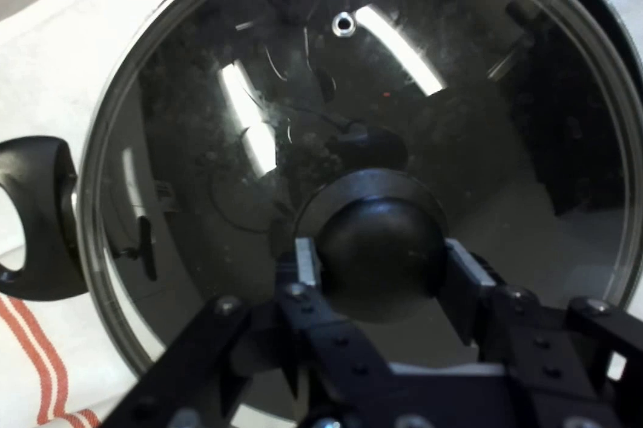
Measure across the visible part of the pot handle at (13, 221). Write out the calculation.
Actual size ~ 7.4 cm
Edge pixels: (6, 141), (20, 298)
Size in the image = sqrt((20 - 6)**2 + (298 - 141)**2) = 158 px
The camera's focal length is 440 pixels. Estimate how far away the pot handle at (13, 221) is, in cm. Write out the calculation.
Distance from the camera = focal length * actual size / size in the image = 440 * 7.4 / 158 = 20.6 cm
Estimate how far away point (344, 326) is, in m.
0.102
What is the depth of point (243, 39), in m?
0.180
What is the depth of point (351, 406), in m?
0.080
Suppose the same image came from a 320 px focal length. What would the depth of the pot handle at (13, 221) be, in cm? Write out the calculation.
Distance from the camera = focal length * actual size / size in the image = 320 * 7.4 / 158 = 15.0 cm
